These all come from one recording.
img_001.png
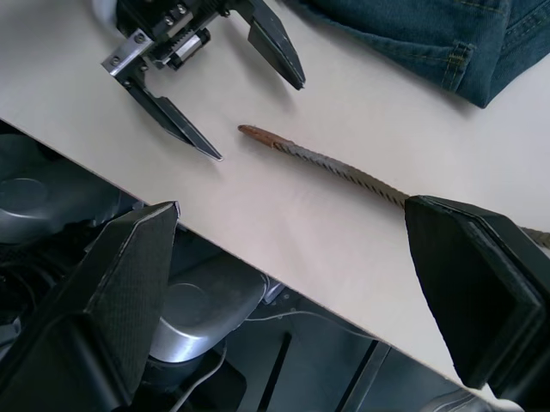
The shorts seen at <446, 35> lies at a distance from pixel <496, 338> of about 234 mm.
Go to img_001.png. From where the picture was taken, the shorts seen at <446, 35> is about 231 mm away.
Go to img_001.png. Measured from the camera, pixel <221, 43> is 268 mm away.
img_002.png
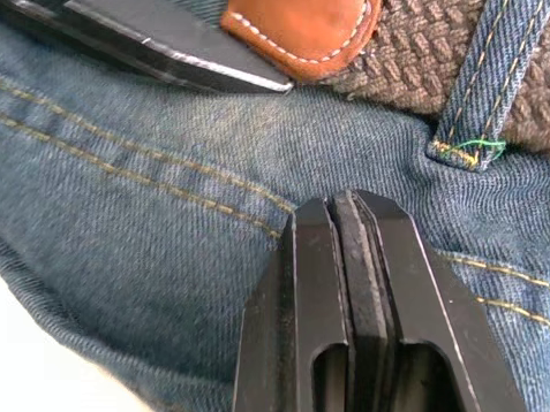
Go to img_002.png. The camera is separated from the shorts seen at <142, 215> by 104 mm.
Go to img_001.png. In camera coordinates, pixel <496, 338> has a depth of 62 mm.
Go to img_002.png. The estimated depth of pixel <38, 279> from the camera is 111 mm.
